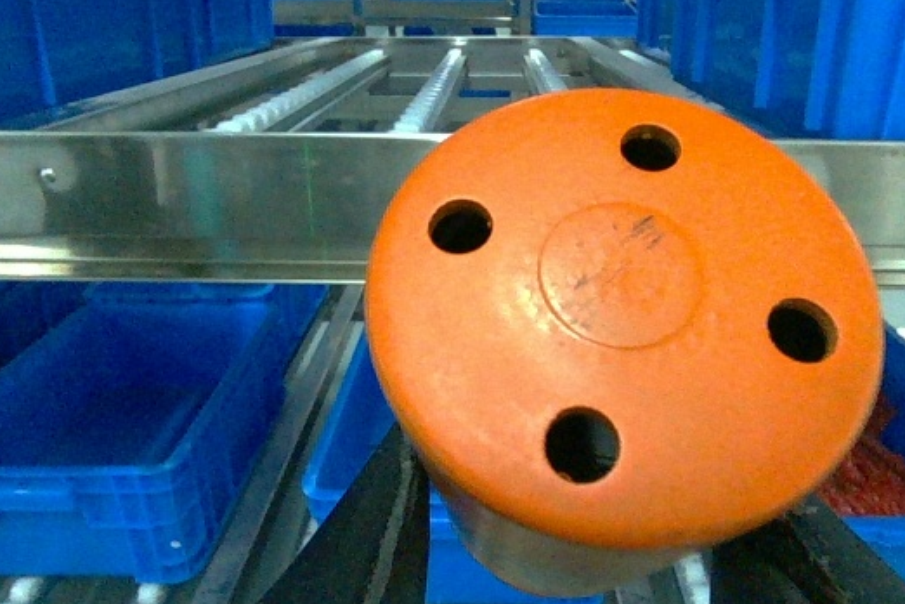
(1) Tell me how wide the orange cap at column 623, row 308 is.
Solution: 1.9 in
